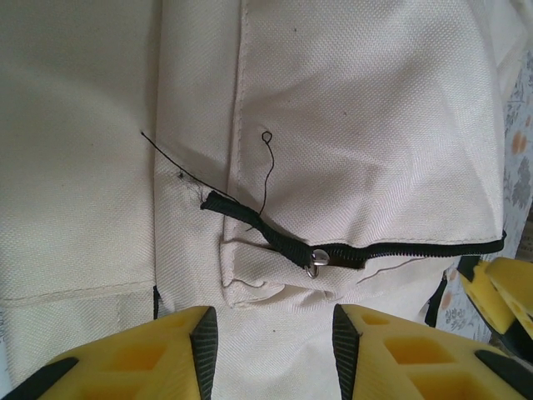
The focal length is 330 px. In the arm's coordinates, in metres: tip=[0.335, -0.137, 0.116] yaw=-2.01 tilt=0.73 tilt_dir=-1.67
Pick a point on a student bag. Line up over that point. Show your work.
Student bag: pixel (358, 125)
Going straight down, the gripper lands at: (150, 235)
Offset right in the image: about 0.068 m
Offset up in the image: about 0.054 m
Image right, in the arm's axes = (cos(yaw), sin(yaw)) = (cos(-2.01), sin(-2.01)) = (-0.425, -0.905)
Image up, in the arm's axes = (-sin(yaw), cos(yaw)) = (0.905, -0.425)
Move = offset right * image right + offset up * image up = 0.068 * (-0.425, -0.905) + 0.054 * (0.905, -0.425) = (0.020, -0.084) m
Target = tip + move = (0.335, -0.137) + (0.020, -0.084) = (0.355, -0.221) m
Length of the move = sqrt(0.020^2 + (-0.084)^2) = 0.086 m
Lined up already (within 0.02 m)? 0.086 >= 0.02, so no
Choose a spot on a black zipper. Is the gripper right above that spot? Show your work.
Black zipper: pixel (416, 247)
Going straight down, the gripper lands at: (150, 235)
Offset right in the image: about 0.097 m
Offset up in the image: about -0.005 m
Image right, in the arm's axes = (cos(yaw), sin(yaw)) = (cos(-2.01), sin(-2.01)) = (-0.425, -0.905)
Image up, in the arm's axes = (-sin(yaw), cos(yaw)) = (0.905, -0.425)
Move = offset right * image right + offset up * image up = 0.097 * (-0.425, -0.905) + (-0.005) * (0.905, -0.425) = (-0.046, -0.086) m
Target = tip + move = (0.335, -0.137) + (-0.046, -0.086) = (0.289, -0.223) m
Length of the move = sqrt((-0.046)^2 + (-0.086)^2) = 0.098 m
Lined up (within 0.02 m)? 0.098 >= 0.02, so no
